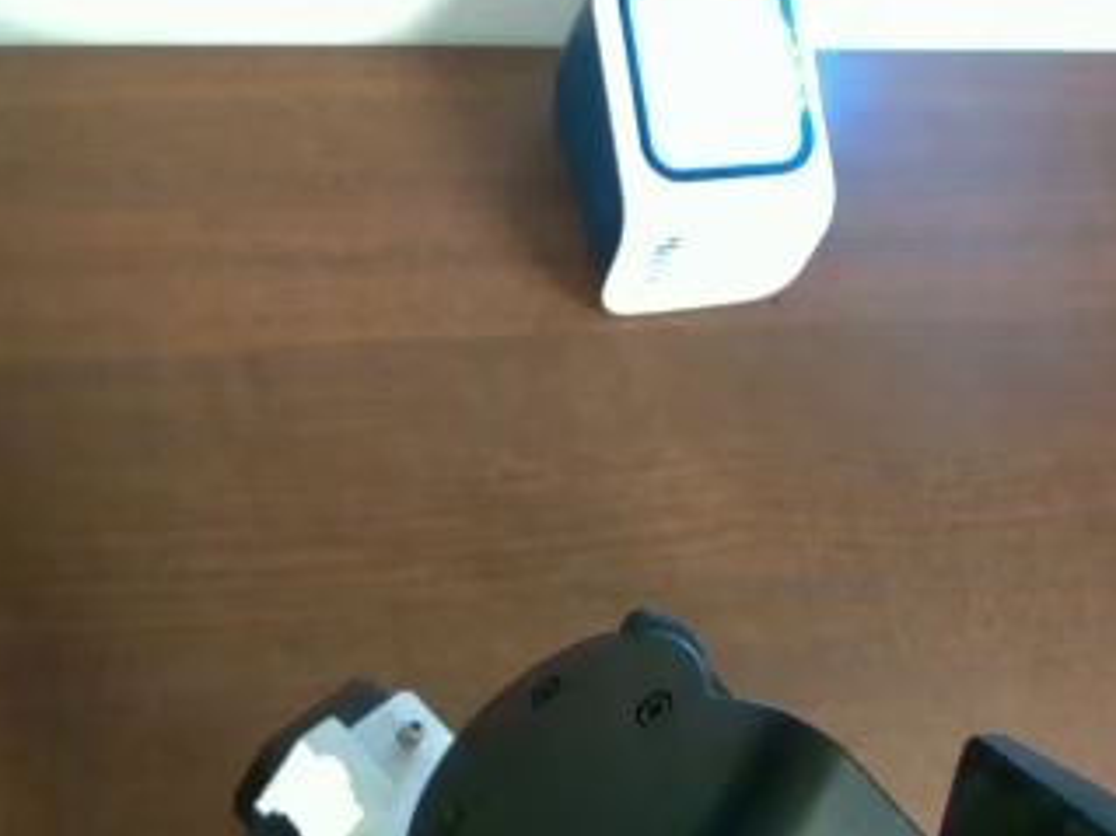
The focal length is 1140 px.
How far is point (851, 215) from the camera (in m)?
0.528
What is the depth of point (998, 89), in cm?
57.8
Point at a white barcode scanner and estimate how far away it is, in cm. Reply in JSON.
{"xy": [690, 124], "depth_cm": 44.1}
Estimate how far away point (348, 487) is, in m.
0.432
